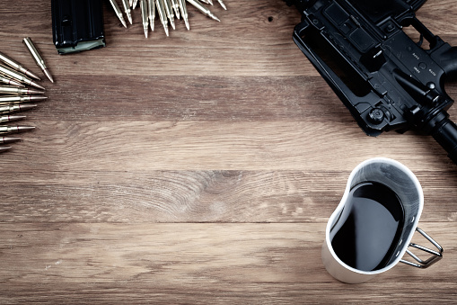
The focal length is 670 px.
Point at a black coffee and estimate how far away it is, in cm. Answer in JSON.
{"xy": [368, 227], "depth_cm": 73.2}
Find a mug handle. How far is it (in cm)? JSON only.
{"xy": [426, 249], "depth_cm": 72.7}
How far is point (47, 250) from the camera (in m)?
0.765
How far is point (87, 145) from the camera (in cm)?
81.4
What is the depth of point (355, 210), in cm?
74.0
